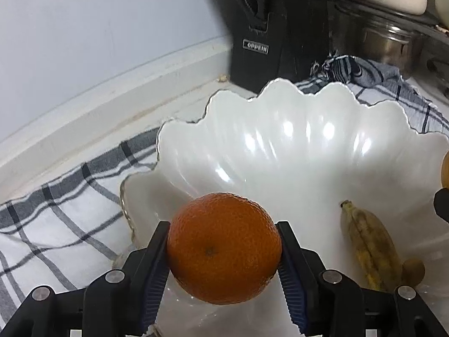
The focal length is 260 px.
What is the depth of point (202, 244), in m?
0.09
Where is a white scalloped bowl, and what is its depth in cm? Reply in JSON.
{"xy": [310, 145], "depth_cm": 24.9}
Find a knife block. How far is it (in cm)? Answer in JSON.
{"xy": [277, 12], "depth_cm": 27.5}
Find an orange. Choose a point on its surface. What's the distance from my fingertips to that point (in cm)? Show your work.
Where the fingertips would meet: pixel (222, 229), depth ≈ 13.1 cm
Orange: pixel (223, 249), depth ≈ 8.9 cm
Forward = object depth − fingertip depth = 8.9 − 13.1 = -4.2 cm
Right of the fingertips ≈ 0.0 cm
Down from the fingertips ≈ -0.4 cm
Distance = √(forward² + right² + down²) = √((-4.2)² + 0.0² + (-0.4)²) = 4.2 cm
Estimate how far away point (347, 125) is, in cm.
24.2
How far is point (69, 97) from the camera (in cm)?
27.0
